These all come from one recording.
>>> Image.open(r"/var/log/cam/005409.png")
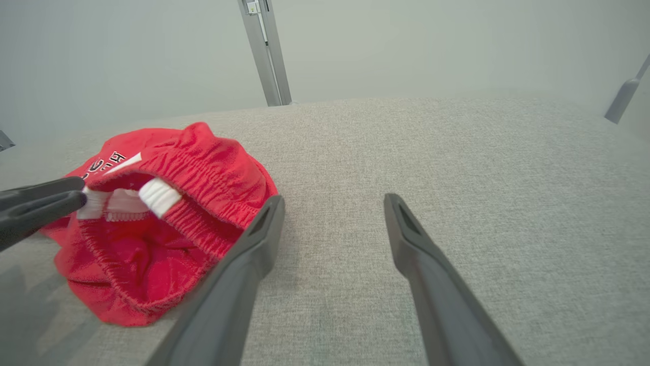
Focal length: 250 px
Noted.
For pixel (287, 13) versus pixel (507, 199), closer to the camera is pixel (507, 199).
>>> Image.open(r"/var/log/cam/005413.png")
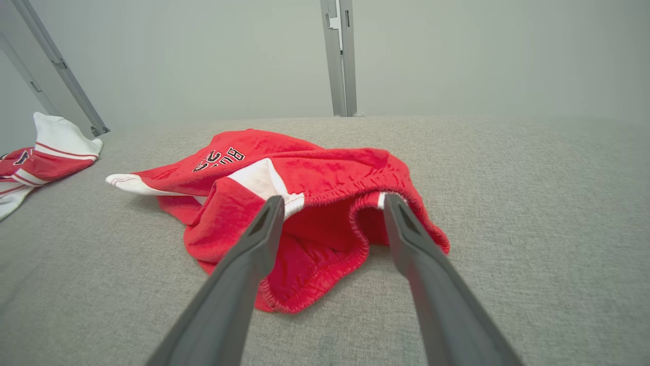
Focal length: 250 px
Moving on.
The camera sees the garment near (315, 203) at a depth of 0.159 meters.
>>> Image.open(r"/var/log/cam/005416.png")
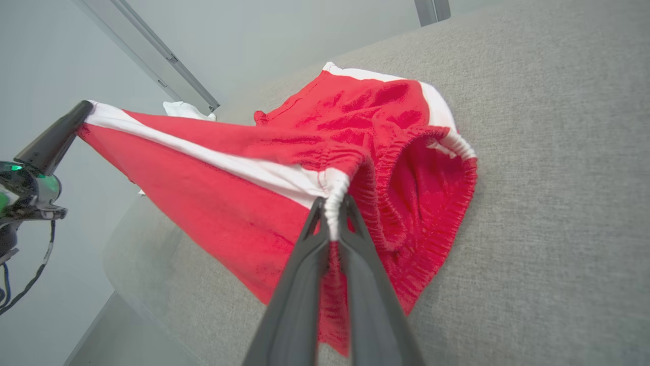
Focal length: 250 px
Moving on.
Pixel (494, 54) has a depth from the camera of 0.223 meters.
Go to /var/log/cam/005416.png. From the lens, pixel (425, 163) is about 0.157 meters away.
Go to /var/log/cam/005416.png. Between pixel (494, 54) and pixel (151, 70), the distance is 1.233 meters.
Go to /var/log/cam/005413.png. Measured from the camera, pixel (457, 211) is 0.220 meters away.
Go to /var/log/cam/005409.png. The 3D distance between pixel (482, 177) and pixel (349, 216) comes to 0.124 meters.
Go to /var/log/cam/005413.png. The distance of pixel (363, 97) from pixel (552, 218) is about 0.592 meters.
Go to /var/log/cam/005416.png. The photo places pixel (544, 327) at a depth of 0.110 meters.
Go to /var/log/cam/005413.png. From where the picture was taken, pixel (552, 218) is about 0.204 meters away.
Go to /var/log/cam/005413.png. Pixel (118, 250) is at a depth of 0.236 meters.
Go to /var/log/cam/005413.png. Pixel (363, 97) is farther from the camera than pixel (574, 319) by 0.575 meters.
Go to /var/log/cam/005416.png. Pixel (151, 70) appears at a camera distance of 1.018 meters.
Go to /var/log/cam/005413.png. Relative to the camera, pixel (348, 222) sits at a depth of 0.176 meters.
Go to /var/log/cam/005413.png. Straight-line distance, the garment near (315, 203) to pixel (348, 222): 0.032 meters.
